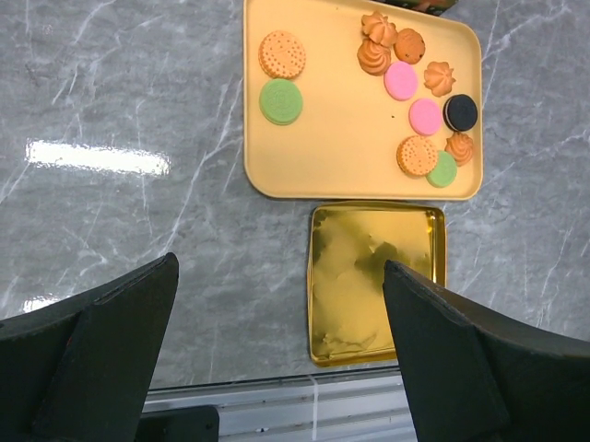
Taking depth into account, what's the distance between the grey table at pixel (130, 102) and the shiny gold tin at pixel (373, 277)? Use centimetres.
30.6 centimetres
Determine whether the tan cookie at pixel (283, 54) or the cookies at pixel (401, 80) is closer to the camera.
the tan cookie
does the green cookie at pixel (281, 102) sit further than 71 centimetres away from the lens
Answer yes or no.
no
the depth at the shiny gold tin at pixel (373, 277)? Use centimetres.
41.1 centimetres
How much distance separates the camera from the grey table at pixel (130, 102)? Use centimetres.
32.4 centimetres
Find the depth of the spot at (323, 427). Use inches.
15.4 inches
